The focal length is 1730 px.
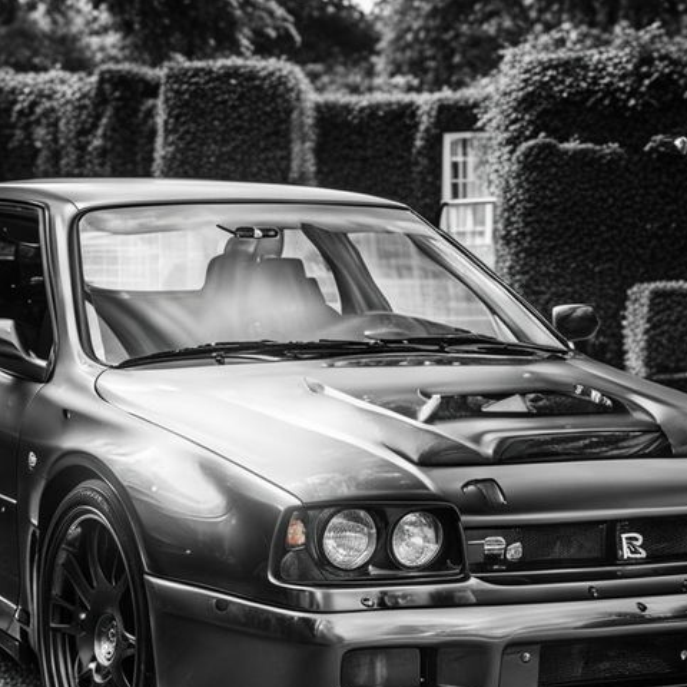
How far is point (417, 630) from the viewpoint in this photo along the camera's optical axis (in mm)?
3786

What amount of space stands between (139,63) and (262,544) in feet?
115

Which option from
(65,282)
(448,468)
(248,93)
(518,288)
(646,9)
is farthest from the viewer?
(646,9)

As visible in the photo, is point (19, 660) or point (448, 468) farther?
point (19, 660)

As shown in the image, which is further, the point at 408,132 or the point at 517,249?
the point at 408,132

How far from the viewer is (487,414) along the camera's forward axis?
435 centimetres

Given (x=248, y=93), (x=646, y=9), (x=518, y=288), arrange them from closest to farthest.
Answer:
(x=518, y=288) < (x=248, y=93) < (x=646, y=9)

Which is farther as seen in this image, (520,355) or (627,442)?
(520,355)

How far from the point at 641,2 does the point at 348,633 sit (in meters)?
23.9

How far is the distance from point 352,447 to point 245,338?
3.75 feet

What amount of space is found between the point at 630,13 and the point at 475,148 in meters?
3.22

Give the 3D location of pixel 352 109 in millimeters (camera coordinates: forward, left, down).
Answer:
(29513, -155, -3985)

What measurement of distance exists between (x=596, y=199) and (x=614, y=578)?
1155cm

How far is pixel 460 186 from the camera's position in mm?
29570

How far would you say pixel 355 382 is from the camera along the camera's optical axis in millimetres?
4593

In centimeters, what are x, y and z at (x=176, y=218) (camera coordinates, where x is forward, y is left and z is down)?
(543, 53, -39)

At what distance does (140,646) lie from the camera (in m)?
4.23

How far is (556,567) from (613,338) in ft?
38.2

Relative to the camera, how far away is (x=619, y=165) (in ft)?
50.1

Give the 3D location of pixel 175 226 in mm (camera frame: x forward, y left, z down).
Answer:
(5377, 524, -364)

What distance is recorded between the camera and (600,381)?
4.93 metres

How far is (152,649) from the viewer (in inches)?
164

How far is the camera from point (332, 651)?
3743mm
